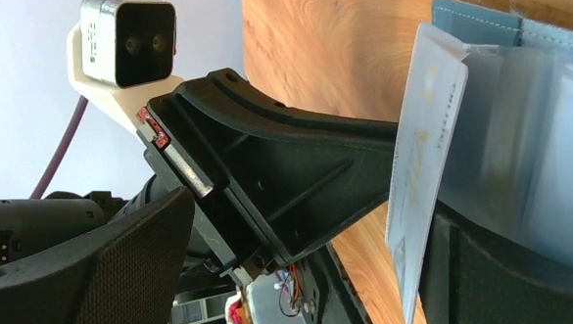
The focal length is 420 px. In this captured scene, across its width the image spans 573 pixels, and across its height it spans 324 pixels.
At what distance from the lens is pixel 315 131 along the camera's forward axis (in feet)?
0.638

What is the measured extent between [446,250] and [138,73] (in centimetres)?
17.9

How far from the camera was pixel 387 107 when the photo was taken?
22.6 centimetres

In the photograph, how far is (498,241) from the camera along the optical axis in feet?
0.303

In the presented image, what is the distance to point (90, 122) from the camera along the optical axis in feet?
2.165

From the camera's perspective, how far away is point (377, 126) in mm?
193

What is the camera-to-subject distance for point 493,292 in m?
0.076

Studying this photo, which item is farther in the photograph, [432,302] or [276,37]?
[276,37]

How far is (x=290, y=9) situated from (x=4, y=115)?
1.570 ft

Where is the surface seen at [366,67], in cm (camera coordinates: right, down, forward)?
(4.8, -5.6, 24.3)

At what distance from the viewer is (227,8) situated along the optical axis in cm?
60.5

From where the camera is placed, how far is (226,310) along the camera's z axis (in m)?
4.605

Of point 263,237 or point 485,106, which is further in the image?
point 263,237

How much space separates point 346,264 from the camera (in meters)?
0.330

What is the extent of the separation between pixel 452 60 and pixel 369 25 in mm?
145

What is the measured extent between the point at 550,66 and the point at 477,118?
0.025m

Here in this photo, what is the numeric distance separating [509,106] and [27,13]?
612 millimetres

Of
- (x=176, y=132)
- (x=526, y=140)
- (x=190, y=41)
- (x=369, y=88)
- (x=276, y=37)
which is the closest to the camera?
(x=526, y=140)

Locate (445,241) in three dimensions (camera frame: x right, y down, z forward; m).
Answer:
(0.040, 0.020, 0.104)

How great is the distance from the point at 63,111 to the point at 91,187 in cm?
14.6

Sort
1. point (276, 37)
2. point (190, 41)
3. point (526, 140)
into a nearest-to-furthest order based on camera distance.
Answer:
point (526, 140)
point (276, 37)
point (190, 41)

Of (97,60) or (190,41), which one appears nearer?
(97,60)

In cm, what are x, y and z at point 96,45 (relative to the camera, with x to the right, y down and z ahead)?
(-9.2, -5.7, 20.9)
